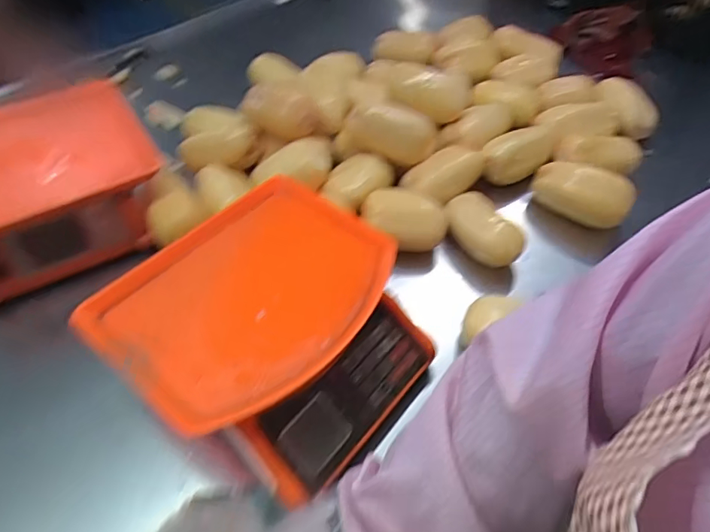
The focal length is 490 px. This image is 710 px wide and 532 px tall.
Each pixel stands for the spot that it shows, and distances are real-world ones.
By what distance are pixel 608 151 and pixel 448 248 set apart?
12.09 inches

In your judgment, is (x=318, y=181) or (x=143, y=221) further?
(x=318, y=181)

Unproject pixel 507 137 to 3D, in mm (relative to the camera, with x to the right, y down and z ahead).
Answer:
(240, -203, 775)

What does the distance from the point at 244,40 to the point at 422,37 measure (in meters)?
0.85

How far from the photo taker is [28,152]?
26.57 inches

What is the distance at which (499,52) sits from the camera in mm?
931

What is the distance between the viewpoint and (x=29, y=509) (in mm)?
918

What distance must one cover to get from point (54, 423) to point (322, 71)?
32.54 inches

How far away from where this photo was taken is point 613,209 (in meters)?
0.72

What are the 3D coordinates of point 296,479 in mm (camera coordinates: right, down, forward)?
(-54, 196, 453)

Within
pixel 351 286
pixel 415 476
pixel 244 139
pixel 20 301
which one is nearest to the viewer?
pixel 415 476

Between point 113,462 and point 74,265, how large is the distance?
22.50 inches

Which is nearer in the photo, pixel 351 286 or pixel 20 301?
pixel 351 286

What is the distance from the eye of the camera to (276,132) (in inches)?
28.56

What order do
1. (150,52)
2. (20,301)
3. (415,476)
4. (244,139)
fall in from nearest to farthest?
1. (415,476)
2. (20,301)
3. (244,139)
4. (150,52)

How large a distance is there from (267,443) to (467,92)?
0.66 metres

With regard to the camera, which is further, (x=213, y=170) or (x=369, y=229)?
(x=213, y=170)

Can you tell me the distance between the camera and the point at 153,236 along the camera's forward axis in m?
0.65

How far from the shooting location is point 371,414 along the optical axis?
0.52 m

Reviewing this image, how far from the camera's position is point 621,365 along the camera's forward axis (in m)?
0.28

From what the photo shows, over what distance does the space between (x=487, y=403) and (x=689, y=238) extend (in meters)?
0.16

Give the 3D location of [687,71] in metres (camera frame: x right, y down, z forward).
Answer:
(0.698, -0.408, 1.033)

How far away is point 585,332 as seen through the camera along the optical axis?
29.4 cm
